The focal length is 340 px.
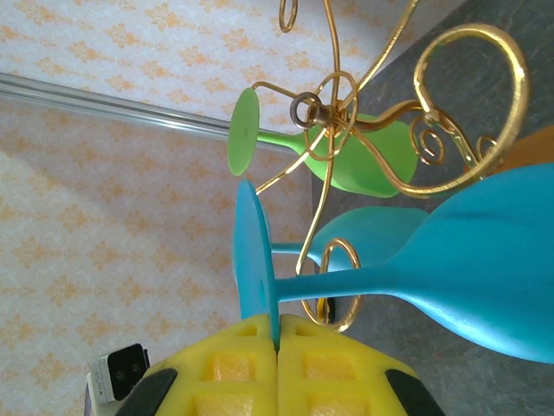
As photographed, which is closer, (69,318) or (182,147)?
(69,318)

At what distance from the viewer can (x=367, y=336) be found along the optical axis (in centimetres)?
62.3

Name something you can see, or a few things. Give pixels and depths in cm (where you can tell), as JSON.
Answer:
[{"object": "blue wine glass", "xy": [485, 260]}, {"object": "rack", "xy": [333, 108], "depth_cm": 21.2}]

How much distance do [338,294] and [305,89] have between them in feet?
2.223

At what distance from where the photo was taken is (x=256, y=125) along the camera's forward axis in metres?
0.267

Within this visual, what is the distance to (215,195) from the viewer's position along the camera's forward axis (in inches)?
32.77

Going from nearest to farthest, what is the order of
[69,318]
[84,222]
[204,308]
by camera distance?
[69,318], [84,222], [204,308]

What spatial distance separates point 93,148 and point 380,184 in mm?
656

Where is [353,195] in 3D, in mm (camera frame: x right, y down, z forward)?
(152, -20, 704)

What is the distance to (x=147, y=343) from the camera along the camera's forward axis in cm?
69.1

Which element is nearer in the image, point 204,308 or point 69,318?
point 69,318

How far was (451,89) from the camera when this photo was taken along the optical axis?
1.681 feet

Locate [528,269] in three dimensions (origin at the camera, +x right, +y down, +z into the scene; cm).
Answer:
(7.9, 2.1, 10.6)

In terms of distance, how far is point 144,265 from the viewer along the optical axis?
2.373ft

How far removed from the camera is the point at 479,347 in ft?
1.421

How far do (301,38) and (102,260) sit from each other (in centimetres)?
57.9

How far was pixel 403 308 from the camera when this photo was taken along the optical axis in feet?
1.814

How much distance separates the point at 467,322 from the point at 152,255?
0.712 meters
